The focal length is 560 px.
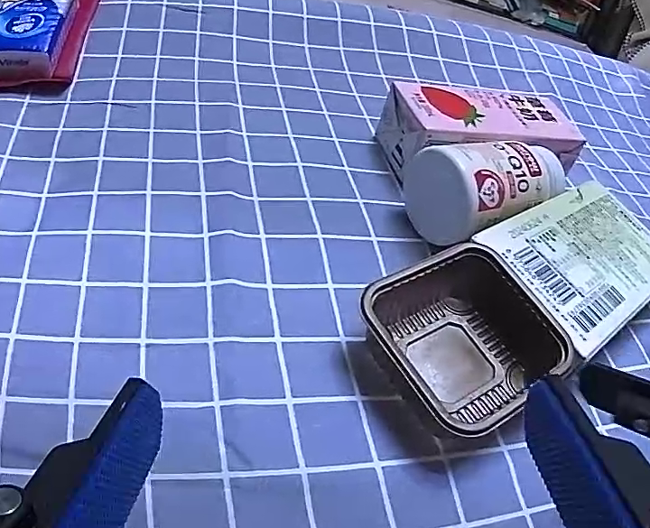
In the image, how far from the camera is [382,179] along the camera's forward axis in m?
0.30

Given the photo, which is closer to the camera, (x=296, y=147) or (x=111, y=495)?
(x=111, y=495)

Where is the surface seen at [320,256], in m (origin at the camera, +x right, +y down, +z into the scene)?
(-0.002, -0.003, 0.247)

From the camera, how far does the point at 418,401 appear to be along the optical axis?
0.624ft

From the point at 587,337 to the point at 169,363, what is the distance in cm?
16.3

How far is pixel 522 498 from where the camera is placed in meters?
0.18

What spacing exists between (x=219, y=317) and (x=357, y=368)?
2.23 inches

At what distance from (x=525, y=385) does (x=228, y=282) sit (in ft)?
0.43

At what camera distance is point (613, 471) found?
0.255ft

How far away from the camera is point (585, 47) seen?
221.8cm

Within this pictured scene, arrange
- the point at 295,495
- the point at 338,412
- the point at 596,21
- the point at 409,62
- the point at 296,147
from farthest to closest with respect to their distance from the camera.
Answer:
the point at 596,21
the point at 409,62
the point at 296,147
the point at 338,412
the point at 295,495

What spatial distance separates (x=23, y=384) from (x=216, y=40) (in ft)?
0.89

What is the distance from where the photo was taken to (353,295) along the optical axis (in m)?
0.23

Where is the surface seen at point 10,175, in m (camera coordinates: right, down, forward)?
(-0.155, -0.042, 0.241)

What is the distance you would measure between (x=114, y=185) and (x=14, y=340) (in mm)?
96

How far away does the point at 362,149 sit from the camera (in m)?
0.31

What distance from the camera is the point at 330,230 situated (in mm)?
260

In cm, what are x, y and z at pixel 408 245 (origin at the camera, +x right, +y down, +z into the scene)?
(4.0, -0.9, 26.3)

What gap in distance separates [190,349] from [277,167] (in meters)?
0.12

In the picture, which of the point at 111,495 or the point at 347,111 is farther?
the point at 347,111

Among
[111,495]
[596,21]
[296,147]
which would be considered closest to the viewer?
[111,495]

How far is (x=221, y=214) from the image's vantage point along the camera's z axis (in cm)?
25.2

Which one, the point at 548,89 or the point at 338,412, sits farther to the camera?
the point at 548,89
